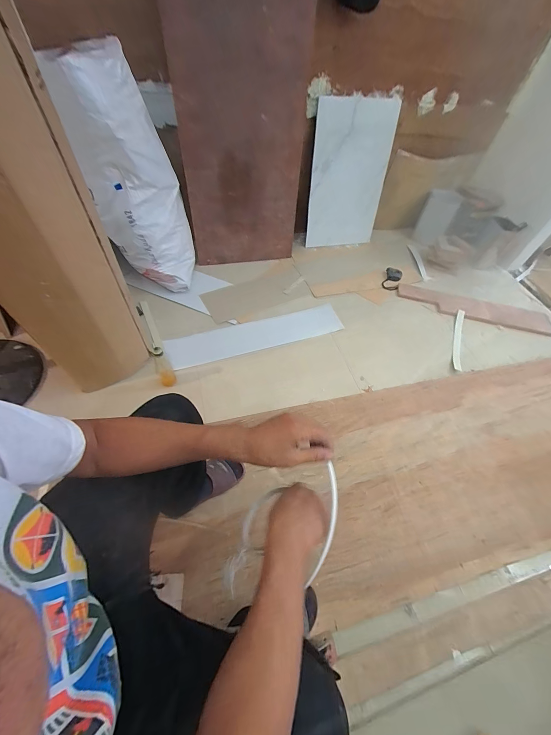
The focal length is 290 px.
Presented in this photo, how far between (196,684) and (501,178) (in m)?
2.069

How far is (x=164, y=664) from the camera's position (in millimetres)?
346

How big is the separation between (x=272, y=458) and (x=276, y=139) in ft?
4.235

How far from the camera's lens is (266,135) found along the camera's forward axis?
1.124 metres

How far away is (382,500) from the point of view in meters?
0.874

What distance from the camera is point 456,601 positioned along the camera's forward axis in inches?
30.04

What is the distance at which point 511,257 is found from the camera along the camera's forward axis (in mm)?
1529

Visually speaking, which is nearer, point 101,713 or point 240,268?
point 101,713

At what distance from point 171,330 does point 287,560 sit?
1132mm

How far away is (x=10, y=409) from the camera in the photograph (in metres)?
0.291

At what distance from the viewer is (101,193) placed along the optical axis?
3.234 ft

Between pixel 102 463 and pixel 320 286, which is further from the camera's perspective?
pixel 320 286

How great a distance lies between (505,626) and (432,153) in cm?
190.2

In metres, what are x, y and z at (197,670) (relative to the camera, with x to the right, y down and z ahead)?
(-0.095, 0.369, 0.347)

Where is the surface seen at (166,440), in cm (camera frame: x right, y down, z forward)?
(-15.2, 10.1, 39.6)

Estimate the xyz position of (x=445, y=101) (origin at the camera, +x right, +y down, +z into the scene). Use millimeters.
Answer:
(783, -1220, 1310)

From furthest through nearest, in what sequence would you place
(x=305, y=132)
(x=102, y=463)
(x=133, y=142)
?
(x=305, y=132), (x=133, y=142), (x=102, y=463)

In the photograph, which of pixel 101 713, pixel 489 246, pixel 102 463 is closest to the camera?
pixel 101 713

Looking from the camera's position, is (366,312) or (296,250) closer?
(366,312)

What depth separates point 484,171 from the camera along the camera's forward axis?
142.4cm

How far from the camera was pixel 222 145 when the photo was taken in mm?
1104

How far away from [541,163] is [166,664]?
2090mm

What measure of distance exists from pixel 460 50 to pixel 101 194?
1.554 meters
